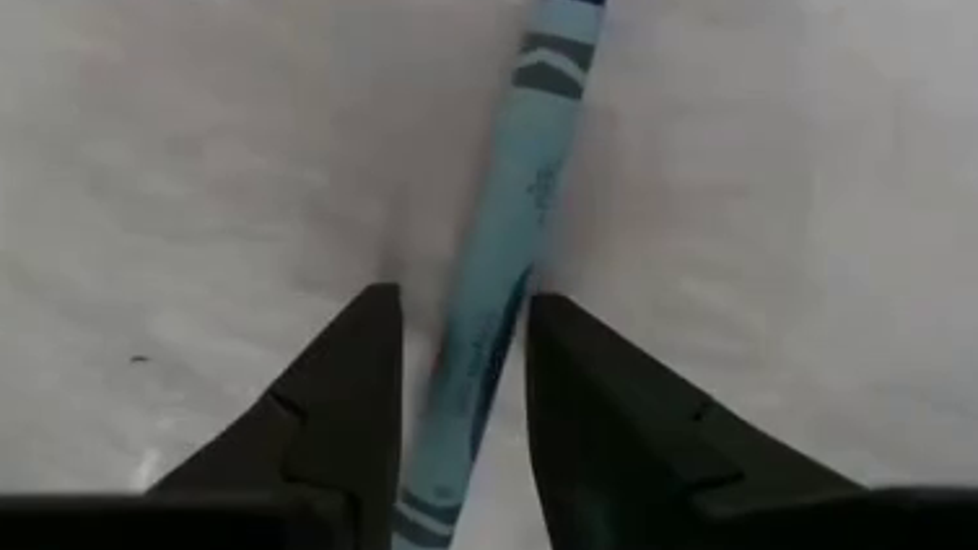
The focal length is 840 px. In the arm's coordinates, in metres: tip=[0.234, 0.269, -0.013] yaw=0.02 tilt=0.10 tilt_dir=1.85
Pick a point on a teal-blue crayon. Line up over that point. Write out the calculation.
Teal-blue crayon: at (507, 208)
Where the gripper would land: (458, 328)
Offset right in the picture ≈ 0.004 m
Offset up in the picture ≈ 0.020 m
Picture right, in the arm's axes = (cos(yaw), sin(yaw)) = (cos(0.02), sin(0.02)) = (1.000, 0.020)
Picture up, in the arm's axes = (-sin(yaw), cos(yaw)) = (-0.020, 1.000)
Move = offset right × picture right + offset up × picture up = 0.004 × (1.000, 0.020) + 0.020 × (-0.020, 1.000) = (0.004, 0.020) m
New position = tip + move = (0.234, 0.269) + (0.004, 0.020) = (0.238, 0.289) m
Distance to move = √(0.004² + 0.020²) = 0.02040 m
Lined up before the move (within 0.02 m)? 0.02040 ≥ 0.02, so no
